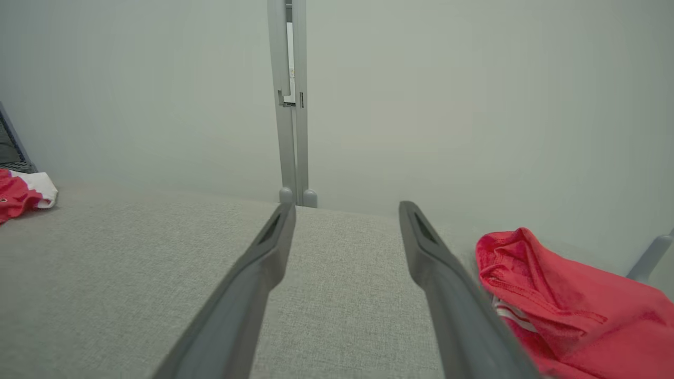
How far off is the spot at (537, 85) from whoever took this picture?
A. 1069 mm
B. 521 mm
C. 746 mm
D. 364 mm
B. 521 mm
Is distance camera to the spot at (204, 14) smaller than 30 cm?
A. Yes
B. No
B. No
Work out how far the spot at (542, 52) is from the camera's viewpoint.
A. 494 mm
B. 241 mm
A. 494 mm
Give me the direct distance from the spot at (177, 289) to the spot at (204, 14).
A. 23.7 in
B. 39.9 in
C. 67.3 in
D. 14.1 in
A. 23.7 in
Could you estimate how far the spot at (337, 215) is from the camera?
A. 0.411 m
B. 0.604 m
A. 0.411 m
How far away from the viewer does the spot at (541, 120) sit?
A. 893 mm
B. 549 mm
B. 549 mm
